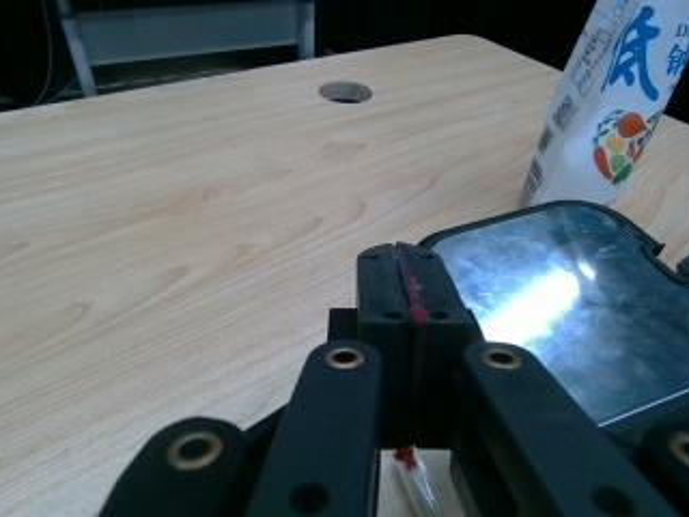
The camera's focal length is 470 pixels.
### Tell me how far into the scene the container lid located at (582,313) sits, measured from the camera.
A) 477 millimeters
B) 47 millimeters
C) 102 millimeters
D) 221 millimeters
C) 102 millimeters

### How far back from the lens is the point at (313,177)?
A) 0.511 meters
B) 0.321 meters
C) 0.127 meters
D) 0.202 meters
B) 0.321 meters

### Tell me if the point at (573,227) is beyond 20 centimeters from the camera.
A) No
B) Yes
A) No

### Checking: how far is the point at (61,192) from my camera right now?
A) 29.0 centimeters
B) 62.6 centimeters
A) 29.0 centimeters

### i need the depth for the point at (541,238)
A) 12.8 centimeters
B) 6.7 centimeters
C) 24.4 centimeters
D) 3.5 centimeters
A) 12.8 centimeters

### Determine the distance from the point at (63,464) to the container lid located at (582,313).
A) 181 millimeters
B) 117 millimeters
A) 181 millimeters

